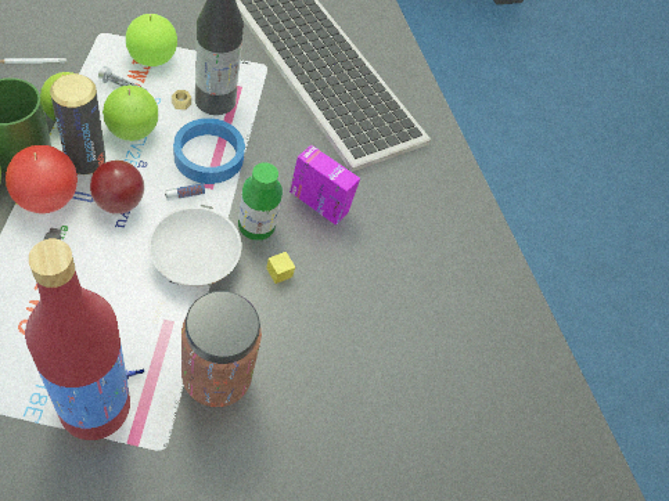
> please estimate depth for the surface at (68, 271)
[1] 0.458 m [2] 0.273 m
1
> The surface at (237, 252) from the box at (323, 184), distance?
[1] 0.137 m [2] 0.095 m
1
> Give the depth of the bottle at (261, 202) relative to the camera.
[1] 0.175 m [2] 0.789 m [3] 0.289 m [4] 0.477 m
2
> Estimate the camera's range to the bowl at (194, 247).
[1] 0.476 m [2] 0.824 m
2
> I'm trying to tell which is farther from the camera, the surface at (590, 291) or the can at (79, 122).
[1] the can at (79, 122) [2] the surface at (590, 291)
2
> Note to self: check how much farther the surface at (477, 180) is from the camera than the surface at (310, 320).
[1] 0.313 m [2] 0.165 m [3] 0.592 m
2
> How far apart, point to point, are the can at (79, 122) and the bottle at (261, 202)?
[1] 0.885 m [2] 1.717 m [3] 0.456 m [4] 0.235 m
4
